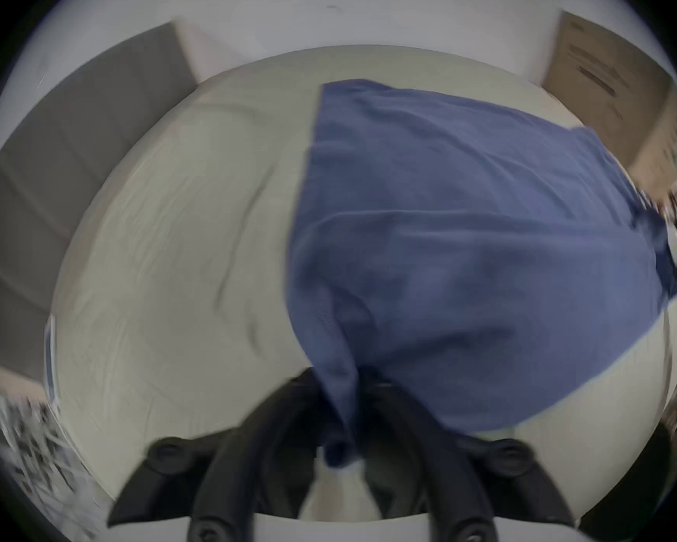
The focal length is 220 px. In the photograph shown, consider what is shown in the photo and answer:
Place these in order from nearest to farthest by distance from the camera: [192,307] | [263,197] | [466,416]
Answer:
[466,416]
[192,307]
[263,197]

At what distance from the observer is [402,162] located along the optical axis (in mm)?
160

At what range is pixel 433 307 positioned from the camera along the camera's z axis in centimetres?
11.7

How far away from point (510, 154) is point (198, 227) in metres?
0.31

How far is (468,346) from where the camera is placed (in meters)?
0.11

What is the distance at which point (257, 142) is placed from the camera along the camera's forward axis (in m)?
0.20

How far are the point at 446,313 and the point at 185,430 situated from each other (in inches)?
7.05

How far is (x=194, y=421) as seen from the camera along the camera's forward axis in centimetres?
9.5

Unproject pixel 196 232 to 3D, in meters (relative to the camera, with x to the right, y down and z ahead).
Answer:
(-0.117, -0.032, 0.155)

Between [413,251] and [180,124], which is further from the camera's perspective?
[180,124]

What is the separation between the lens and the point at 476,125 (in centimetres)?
18.5

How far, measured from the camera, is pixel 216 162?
0.643ft

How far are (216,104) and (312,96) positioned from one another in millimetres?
223

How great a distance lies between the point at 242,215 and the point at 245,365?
10.8 centimetres

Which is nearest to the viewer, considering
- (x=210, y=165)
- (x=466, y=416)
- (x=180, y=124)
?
(x=466, y=416)

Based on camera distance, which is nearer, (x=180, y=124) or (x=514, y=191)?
(x=514, y=191)

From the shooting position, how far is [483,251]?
12.5 cm

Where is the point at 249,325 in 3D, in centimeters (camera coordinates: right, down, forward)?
(-5.2, 3.1, 11.9)

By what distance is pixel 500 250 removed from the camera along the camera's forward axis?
0.12 m

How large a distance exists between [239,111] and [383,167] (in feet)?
0.87

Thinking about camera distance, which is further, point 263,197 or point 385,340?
point 263,197

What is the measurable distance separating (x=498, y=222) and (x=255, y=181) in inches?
7.78

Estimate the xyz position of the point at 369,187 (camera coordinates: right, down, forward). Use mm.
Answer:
(22, -61, 151)
